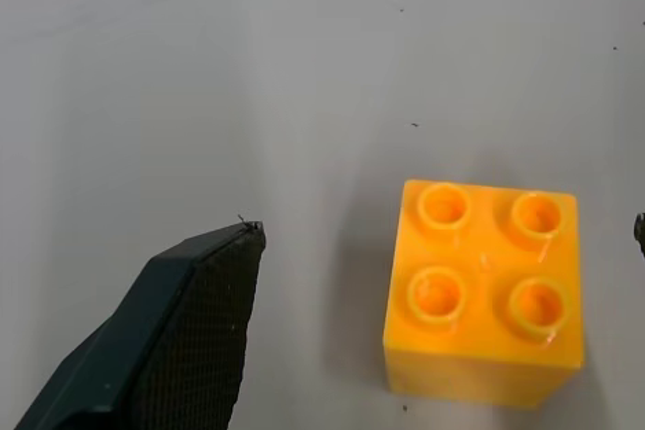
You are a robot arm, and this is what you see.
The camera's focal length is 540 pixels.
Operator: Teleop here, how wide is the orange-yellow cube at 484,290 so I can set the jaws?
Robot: 33 mm.
